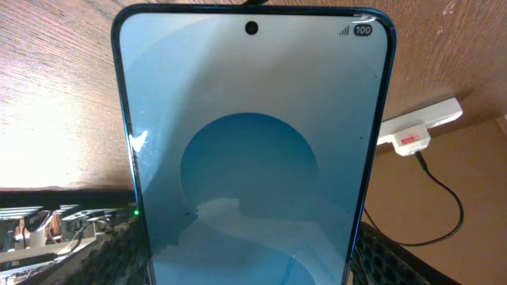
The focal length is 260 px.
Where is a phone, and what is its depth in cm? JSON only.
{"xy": [252, 82], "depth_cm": 6.4}
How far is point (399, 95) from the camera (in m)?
0.319
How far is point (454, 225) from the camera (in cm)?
69.0
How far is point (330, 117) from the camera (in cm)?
6.7
